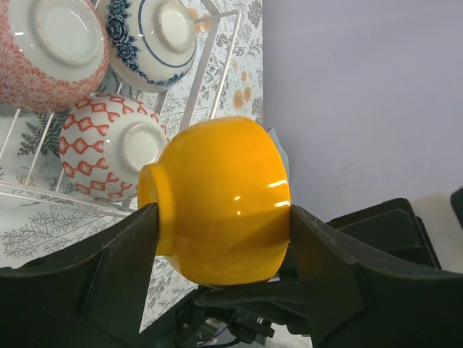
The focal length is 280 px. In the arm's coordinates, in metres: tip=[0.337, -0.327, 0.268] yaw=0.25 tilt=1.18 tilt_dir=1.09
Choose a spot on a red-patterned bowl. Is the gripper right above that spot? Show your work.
Red-patterned bowl: at (108, 145)
Going straight down, the gripper lands at: (223, 211)
Error right in the image ≈ 0.038 m, after correcting for the viewing angle (in raw pixels, the point is left of the landing spot)
Error up in the image ≈ 0.034 m
Image right, in the arm's axes = (cos(yaw), sin(yaw)) = (cos(0.25), sin(0.25)) = (0.969, 0.247)
Image up, in the arm's axes = (-sin(yaw), cos(yaw)) = (-0.247, 0.969)
Move = error right · image right + error up · image up = 0.038 · (0.969, 0.247) + 0.034 · (-0.247, 0.969) = (0.028, 0.042) m
New position = tip + move = (0.337, -0.327) + (0.028, 0.042) = (0.365, -0.285) m
Length of the move = √(0.028² + 0.042²) = 0.050 m
Lined up (within 0.02 m)? 0.050 ≥ 0.02, so no
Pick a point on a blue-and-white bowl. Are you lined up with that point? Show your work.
Blue-and-white bowl: at (151, 40)
Going straight down, the gripper lands at: (223, 211)
Error right in the image ≈ 0.085 m, after correcting for the viewing angle (in raw pixels, the point is left of the landing spot)
Error up in the image ≈ 0.136 m
Image right, in the arm's axes = (cos(yaw), sin(yaw)) = (cos(0.25), sin(0.25)) = (0.969, 0.247)
Image up, in the arm's axes = (-sin(yaw), cos(yaw)) = (-0.247, 0.969)
Move = error right · image right + error up · image up = 0.085 · (0.969, 0.247) + 0.136 · (-0.247, 0.969) = (0.049, 0.153) m
New position = tip + move = (0.337, -0.327) + (0.049, 0.153) = (0.386, -0.174) m
Length of the move = √(0.049² + 0.153²) = 0.161 m
Lined up (within 0.02 m)? 0.161 ≥ 0.02, so no
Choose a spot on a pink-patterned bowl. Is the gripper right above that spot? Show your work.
Pink-patterned bowl: at (50, 51)
Going straight down, the gripper lands at: (223, 211)
Error right in the image ≈ -0.013 m
Error up in the image ≈ 0.100 m
Image right, in the arm's axes = (cos(yaw), sin(yaw)) = (cos(0.25), sin(0.25)) = (0.969, 0.247)
Image up, in the arm's axes = (-sin(yaw), cos(yaw)) = (-0.247, 0.969)
Move = error right · image right + error up · image up = -0.013 · (0.969, 0.247) + 0.100 · (-0.247, 0.969) = (-0.037, 0.094) m
New position = tip + move = (0.337, -0.327) + (-0.037, 0.094) = (0.300, -0.233) m
Length of the move = √((-0.037)² + 0.094²) = 0.101 m
Lined up (within 0.02 m)? 0.101 ≥ 0.02, so no
